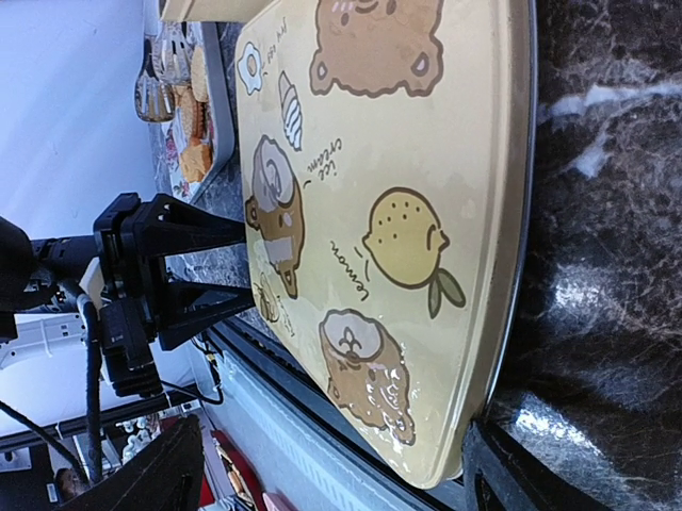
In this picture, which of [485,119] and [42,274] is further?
[42,274]

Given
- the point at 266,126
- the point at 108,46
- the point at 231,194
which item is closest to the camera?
the point at 266,126

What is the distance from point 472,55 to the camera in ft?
0.233

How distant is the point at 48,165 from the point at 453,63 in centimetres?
81.3

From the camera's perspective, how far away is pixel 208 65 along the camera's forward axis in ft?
0.755

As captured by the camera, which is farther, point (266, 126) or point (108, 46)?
point (108, 46)

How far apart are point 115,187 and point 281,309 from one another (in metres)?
0.663

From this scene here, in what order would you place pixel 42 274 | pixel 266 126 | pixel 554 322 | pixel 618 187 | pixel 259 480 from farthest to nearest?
pixel 259 480 > pixel 42 274 > pixel 266 126 > pixel 554 322 > pixel 618 187

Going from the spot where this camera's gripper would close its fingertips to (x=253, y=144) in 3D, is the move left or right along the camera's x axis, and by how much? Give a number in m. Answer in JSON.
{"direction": "left", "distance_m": 0.042}

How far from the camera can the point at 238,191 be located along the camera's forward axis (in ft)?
0.850

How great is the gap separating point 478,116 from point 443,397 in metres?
0.076

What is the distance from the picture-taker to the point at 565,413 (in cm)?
8.4

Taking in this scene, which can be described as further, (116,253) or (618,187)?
(116,253)

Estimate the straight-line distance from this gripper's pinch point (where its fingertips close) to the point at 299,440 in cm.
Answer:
19.5

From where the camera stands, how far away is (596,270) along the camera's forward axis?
7.2 cm

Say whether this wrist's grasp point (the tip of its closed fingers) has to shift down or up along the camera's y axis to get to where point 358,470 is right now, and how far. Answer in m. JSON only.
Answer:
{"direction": "down", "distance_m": 0.077}

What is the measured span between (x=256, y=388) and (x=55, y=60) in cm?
80.4

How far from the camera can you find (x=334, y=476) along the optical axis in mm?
224

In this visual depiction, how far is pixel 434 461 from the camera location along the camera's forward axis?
103 mm

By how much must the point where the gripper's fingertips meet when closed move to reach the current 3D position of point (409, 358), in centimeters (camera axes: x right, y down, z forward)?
(2.4, -2.0, 1.5)

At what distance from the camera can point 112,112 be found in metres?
0.648

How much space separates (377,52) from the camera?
0.313 ft

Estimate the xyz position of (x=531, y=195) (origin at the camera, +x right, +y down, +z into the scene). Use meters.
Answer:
(0.048, -0.015, 0.078)

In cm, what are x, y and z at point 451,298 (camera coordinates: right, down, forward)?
(3.1, 1.1, 9.1)

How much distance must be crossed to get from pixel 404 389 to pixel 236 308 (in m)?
0.166

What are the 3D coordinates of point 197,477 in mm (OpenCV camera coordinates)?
(-39, 65, 89)
